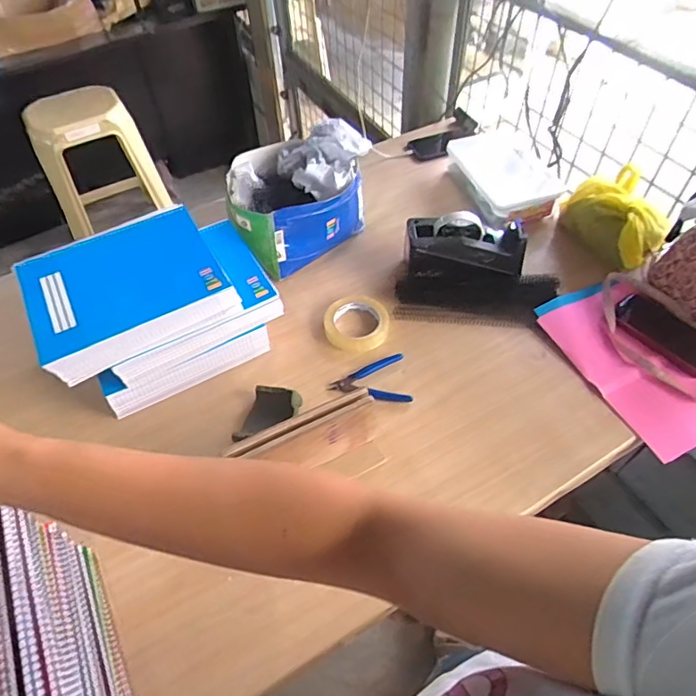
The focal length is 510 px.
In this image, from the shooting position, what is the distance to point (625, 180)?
3.138 feet

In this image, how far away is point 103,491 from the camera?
28.4 centimetres

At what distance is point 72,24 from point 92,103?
313 mm

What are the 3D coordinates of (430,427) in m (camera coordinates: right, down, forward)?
(0.125, 0.121, 0.763)

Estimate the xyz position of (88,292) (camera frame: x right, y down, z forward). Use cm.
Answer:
(-35.8, -7.7, 69.8)

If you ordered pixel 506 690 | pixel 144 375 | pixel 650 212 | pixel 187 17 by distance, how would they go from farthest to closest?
1. pixel 187 17
2. pixel 650 212
3. pixel 144 375
4. pixel 506 690

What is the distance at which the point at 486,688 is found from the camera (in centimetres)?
25.7

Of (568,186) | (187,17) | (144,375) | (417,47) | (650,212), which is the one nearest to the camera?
(144,375)

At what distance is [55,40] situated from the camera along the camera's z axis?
2019mm

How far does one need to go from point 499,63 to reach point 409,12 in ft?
0.877

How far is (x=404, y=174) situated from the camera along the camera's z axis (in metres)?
1.204

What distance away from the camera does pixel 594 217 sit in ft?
3.099

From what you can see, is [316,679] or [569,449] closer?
[569,449]

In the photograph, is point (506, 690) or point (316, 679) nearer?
point (506, 690)

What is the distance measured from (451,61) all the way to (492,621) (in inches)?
50.73

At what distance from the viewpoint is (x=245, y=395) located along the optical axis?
78.3cm

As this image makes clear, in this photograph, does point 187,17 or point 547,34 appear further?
point 187,17

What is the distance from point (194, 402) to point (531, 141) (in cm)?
90.2

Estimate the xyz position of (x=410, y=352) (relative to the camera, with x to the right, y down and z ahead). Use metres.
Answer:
(0.100, 0.008, 0.817)

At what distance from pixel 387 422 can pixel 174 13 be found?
90.37 inches

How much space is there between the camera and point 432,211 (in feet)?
3.529

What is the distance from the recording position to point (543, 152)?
1097 millimetres

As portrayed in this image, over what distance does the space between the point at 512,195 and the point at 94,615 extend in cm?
95.6
